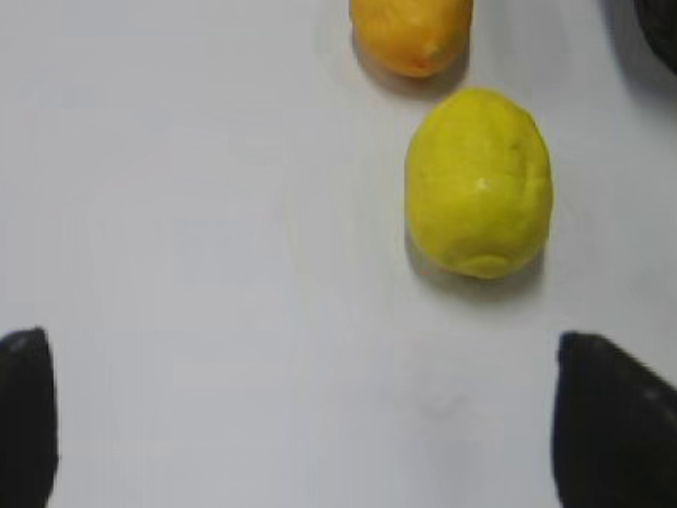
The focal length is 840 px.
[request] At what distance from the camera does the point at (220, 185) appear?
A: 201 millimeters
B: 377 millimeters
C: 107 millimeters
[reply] B
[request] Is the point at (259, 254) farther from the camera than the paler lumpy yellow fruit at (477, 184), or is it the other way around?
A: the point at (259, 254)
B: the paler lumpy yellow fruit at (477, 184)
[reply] A
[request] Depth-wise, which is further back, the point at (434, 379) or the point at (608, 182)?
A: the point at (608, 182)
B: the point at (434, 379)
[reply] A
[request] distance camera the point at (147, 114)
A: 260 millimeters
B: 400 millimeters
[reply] B
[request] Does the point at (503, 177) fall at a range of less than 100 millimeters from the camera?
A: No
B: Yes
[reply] A
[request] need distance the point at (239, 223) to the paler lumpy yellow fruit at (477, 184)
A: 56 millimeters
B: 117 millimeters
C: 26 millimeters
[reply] B
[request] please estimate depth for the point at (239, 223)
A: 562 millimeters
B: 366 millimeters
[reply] B
